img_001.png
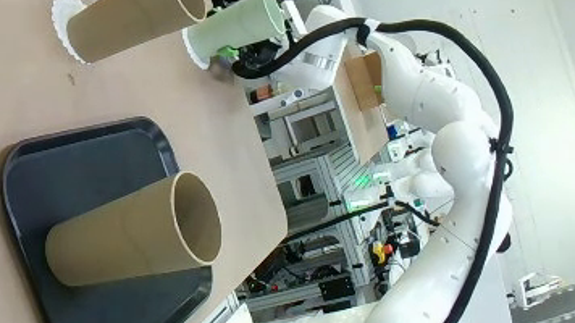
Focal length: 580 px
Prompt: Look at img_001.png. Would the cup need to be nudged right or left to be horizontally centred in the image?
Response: right

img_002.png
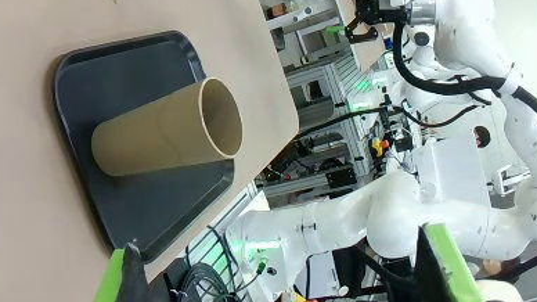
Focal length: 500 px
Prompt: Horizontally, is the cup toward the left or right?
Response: left

